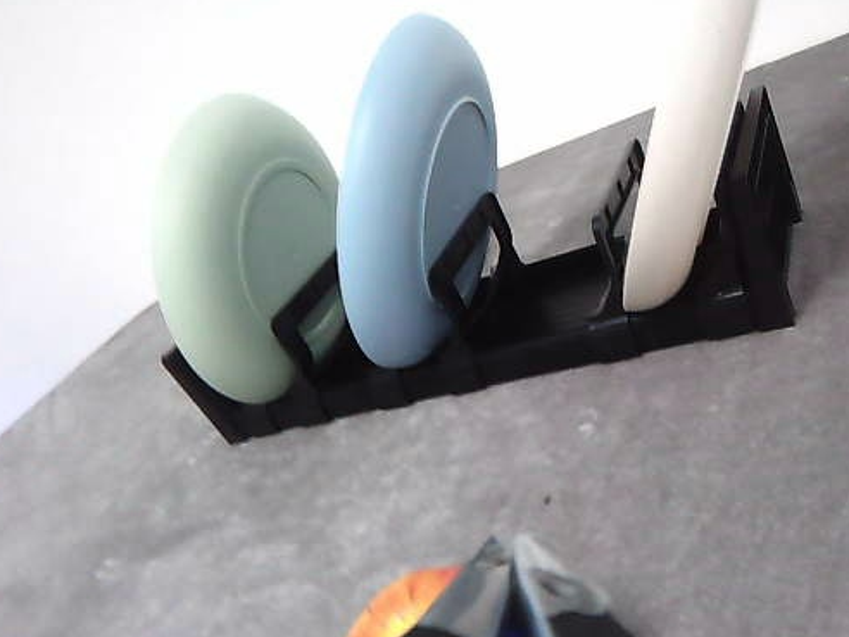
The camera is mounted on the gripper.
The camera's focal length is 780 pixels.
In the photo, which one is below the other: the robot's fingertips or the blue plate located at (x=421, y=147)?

the robot's fingertips

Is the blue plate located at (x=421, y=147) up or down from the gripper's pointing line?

up

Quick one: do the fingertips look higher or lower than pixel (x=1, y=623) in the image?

higher

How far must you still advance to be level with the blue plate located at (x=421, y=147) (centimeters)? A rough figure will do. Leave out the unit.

29

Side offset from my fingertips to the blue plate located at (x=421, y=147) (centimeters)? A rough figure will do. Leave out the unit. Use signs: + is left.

+4

